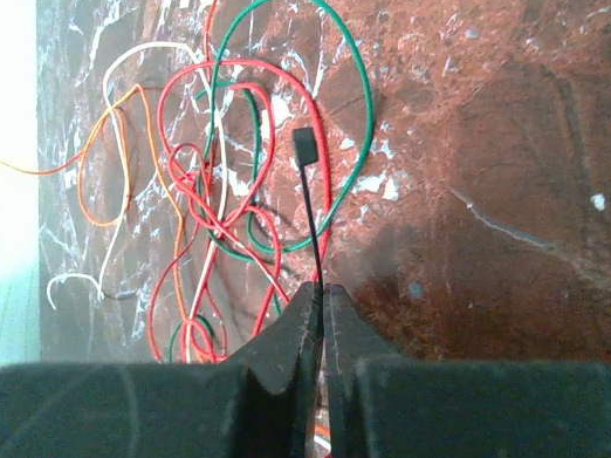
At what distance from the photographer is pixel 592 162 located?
0.092 meters

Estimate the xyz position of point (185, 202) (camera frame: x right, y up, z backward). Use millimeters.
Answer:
(-65, 15, -253)

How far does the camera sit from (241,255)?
0.668ft

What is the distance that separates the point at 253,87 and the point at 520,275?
0.126m

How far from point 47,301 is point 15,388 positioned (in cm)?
65.8

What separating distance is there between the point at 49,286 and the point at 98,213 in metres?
0.260

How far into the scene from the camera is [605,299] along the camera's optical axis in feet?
0.295

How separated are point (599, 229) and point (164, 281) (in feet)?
0.786

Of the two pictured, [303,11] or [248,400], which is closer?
[248,400]

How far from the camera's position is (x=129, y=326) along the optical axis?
1.104 ft

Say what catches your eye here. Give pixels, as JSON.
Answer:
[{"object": "zip tie", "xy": [314, 223]}]

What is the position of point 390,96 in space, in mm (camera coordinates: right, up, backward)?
(25, 39, -135)

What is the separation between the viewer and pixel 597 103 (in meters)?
0.091

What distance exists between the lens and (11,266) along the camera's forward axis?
676 millimetres

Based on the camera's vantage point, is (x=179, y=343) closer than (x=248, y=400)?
No

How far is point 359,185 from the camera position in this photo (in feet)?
0.480

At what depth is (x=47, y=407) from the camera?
0.033m

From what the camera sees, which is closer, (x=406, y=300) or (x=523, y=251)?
(x=523, y=251)
